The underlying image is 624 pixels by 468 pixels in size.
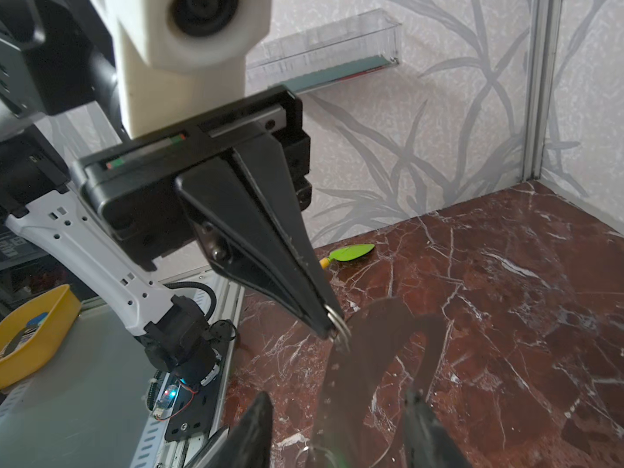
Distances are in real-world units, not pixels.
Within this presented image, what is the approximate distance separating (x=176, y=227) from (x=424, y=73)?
620 mm

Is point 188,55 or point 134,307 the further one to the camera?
point 134,307

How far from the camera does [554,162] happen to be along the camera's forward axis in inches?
24.51

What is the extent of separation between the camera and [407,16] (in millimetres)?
548

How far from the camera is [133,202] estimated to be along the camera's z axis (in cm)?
11.6

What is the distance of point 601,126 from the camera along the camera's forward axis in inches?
19.39

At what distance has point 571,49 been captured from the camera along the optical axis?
1.679ft

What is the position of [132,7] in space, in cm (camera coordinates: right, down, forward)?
(-4.0, -4.7, 6.9)

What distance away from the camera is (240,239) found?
0.378 ft

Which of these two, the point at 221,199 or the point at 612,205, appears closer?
the point at 221,199

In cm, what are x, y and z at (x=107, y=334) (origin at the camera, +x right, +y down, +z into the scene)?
(-46.9, 21.8, 71.9)

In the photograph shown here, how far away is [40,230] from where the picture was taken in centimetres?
36.1

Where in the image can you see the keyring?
(339, 327)

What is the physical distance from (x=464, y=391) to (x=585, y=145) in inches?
20.22

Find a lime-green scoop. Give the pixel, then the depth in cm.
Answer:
[350, 252], 63.2 cm

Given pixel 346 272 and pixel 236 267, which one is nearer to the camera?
pixel 236 267

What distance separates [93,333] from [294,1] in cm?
81.0

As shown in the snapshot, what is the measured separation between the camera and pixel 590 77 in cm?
49.0

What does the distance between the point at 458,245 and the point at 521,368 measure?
0.250 metres
